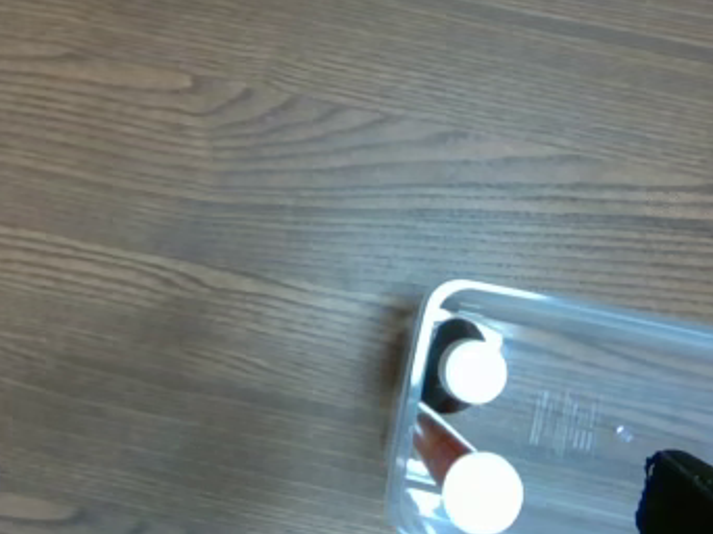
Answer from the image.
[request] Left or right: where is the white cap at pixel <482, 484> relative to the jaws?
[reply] My answer: right.
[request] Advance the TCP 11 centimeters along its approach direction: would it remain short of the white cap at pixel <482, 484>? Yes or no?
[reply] Yes
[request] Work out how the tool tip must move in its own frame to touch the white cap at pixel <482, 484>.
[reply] Move 7.1 centimeters to the right, 15.0 centimeters down and 14.1 centimeters forward.
